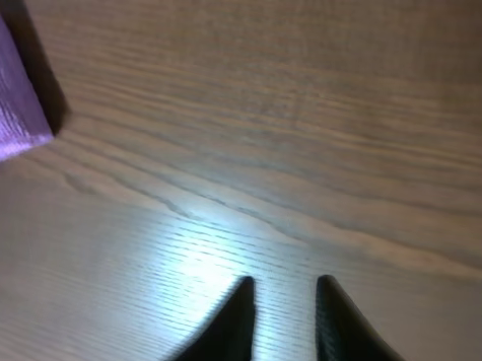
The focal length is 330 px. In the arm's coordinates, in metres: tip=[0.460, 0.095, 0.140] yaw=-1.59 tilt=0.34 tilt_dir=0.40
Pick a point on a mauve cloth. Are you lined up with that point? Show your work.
Mauve cloth: at (5, 127)
Spot straight below the gripper: (313, 206)
Offset right in the picture ≈ -0.215 m
Offset up in the picture ≈ 0.056 m
Picture right, in the arm's axes = (cos(yaw), sin(yaw)) = (cos(-1.59), sin(-1.59)) = (-0.019, -1.000)
Picture up, in the arm's axes = (-sin(yaw), cos(yaw)) = (1.000, -0.019)
Move = offset right × picture right + offset up × picture up = -0.215 × (-0.019, -1.000) + 0.056 × (1.000, -0.019) = (0.060, 0.214) m
Goal = tip + move = (0.460, 0.095) + (0.060, 0.214) = (0.520, 0.309) m
Distance to move = √(0.060² + 0.214²) = 0.222 m
Lined up (within 0.02 m)? 0.222 ≥ 0.02, so no
